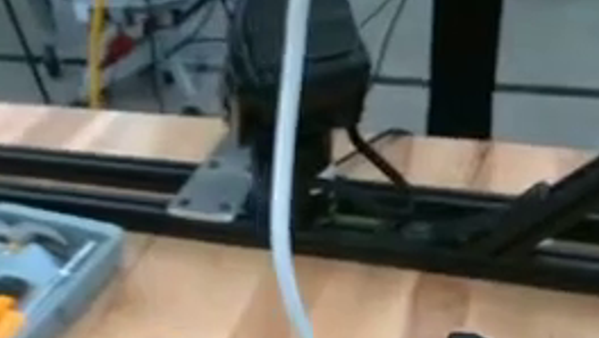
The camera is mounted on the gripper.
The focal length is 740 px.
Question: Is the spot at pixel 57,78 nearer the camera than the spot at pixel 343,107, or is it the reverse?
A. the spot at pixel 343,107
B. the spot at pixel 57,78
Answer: A

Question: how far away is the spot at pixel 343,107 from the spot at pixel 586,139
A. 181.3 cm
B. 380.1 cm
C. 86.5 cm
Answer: A

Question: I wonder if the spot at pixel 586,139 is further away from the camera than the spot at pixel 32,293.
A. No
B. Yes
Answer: B

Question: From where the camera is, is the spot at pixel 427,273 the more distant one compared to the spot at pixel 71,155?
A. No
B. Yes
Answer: A

